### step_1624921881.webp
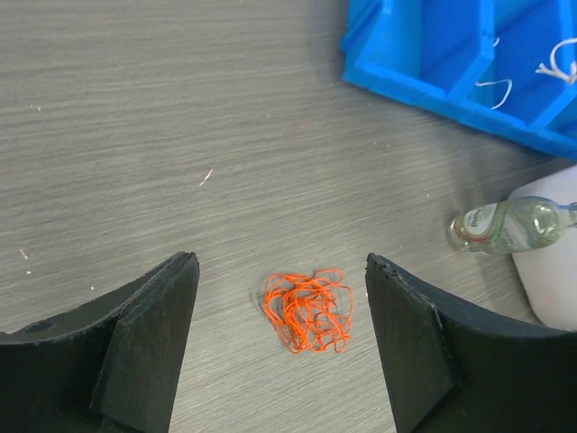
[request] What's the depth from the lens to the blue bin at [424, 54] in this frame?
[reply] 531 millimeters from the camera.
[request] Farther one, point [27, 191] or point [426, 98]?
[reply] Point [426, 98] is further away.
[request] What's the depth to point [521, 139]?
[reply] I'd say 549 millimeters.
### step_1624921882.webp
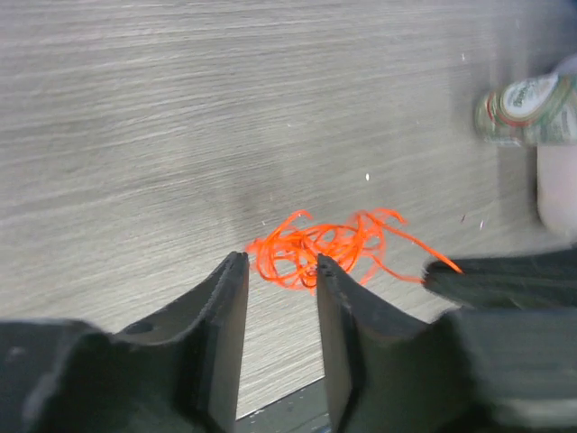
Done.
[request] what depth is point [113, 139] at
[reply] That's 243 millimeters.
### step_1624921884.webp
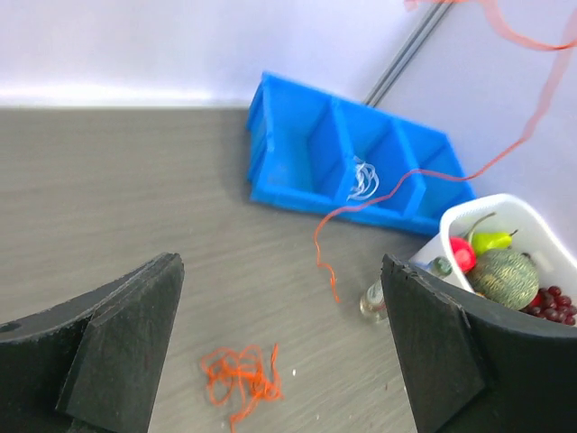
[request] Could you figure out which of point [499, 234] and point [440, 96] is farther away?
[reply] Point [440, 96], it's more distant.
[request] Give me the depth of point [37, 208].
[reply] Somewhere near 459 millimeters.
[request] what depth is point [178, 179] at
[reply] Looks like 577 millimeters.
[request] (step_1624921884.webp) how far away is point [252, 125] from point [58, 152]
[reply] The distance is about 331 millimeters.
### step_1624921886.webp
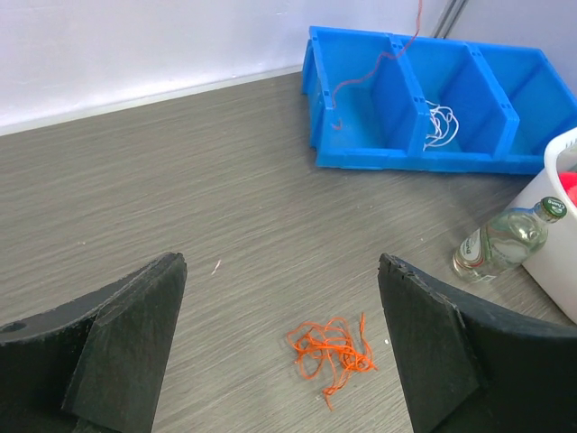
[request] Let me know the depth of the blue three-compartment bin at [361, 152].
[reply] 539 millimeters or so.
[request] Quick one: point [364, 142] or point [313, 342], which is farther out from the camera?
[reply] Farther: point [364, 142]
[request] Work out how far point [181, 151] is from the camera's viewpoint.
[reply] That's 558 millimeters.
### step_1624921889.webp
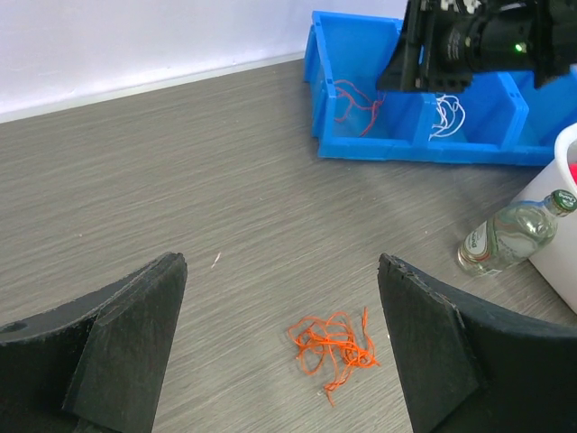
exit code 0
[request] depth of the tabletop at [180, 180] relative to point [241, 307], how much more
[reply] By about 76 millimeters.
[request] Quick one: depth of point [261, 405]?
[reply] Approximately 382 millimeters.
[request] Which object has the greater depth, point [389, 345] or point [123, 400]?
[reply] Point [389, 345] sits farther back.
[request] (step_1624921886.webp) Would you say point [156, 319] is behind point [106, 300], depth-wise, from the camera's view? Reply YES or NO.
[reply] YES.
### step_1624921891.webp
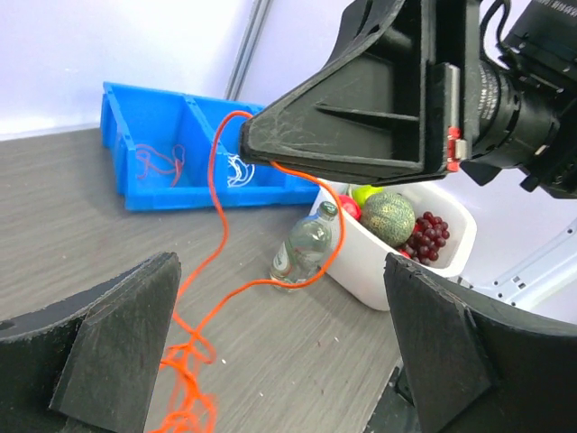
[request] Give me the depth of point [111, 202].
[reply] About 566 millimeters.
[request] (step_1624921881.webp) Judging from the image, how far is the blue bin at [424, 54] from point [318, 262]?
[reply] Best guess: 361 millimeters.
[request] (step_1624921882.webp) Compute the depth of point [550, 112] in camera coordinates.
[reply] The camera is 319 millimeters from point [550, 112].
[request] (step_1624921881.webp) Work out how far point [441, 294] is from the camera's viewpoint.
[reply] 97 millimeters or so.
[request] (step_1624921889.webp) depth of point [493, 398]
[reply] I'd say 69 millimeters.
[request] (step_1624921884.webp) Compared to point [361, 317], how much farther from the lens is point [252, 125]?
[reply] It's 117 millimeters farther away.
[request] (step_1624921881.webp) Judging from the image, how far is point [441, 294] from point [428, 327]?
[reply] It comes to 16 millimeters.
